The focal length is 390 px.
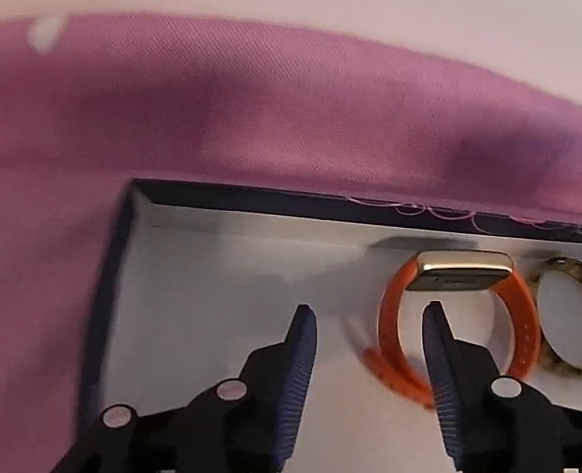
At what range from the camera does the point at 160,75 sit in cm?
16.9

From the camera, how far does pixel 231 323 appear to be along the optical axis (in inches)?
5.46

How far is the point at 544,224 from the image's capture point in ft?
0.468

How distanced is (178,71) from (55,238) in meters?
0.094

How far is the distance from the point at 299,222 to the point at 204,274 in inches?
1.60

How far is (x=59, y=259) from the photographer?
0.489 ft

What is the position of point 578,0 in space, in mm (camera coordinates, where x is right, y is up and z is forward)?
(133, 116, 126)

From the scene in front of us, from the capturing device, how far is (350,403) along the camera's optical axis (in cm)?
13.0

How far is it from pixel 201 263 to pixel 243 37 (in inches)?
3.97

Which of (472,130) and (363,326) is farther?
(472,130)

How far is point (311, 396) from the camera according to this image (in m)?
0.130

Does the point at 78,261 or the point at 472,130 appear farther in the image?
the point at 472,130

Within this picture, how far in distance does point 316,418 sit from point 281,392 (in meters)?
0.051

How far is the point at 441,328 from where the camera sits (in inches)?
3.93

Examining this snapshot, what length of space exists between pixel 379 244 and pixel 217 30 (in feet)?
0.394

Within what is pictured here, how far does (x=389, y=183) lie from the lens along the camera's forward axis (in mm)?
209

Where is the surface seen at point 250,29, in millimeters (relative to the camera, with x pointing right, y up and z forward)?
(-22, 93, 162)

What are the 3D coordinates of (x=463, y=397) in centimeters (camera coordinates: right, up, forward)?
(3.5, -3.5, 7.3)

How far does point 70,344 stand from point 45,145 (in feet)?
0.357

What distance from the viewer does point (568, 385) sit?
13.5cm

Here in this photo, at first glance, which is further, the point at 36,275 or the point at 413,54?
the point at 413,54
